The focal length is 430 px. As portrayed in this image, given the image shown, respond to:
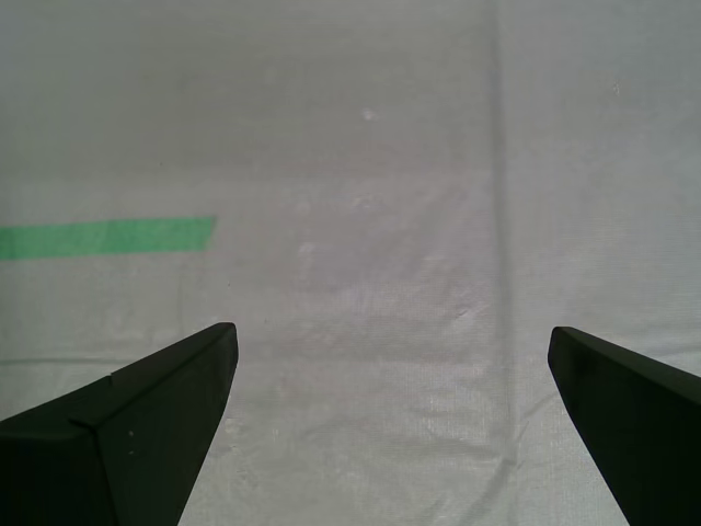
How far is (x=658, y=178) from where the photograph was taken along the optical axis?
0.237 meters

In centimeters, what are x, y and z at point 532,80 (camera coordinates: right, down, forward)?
(9.8, -10.4, 23.5)

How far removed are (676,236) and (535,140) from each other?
0.320 feet

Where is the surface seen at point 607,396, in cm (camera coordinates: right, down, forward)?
(5.1, 2.6, 8.5)

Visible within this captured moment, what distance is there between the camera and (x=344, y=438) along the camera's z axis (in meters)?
0.244

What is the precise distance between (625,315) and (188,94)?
0.277 metres

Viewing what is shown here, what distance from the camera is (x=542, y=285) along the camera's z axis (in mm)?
239

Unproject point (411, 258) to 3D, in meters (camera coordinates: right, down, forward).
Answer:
(0.030, -0.004, 0.240)

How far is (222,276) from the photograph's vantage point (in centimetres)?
24.1

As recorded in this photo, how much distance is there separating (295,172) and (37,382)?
19.3 cm

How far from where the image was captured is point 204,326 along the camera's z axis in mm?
242

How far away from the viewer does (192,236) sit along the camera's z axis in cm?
24.0

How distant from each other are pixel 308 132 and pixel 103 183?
12.0 cm

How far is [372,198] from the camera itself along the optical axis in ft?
0.783

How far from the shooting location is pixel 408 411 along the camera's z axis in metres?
0.243

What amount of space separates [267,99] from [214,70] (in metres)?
0.034

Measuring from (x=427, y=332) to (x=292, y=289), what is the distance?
3.16 inches

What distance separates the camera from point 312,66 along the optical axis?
0.236 m
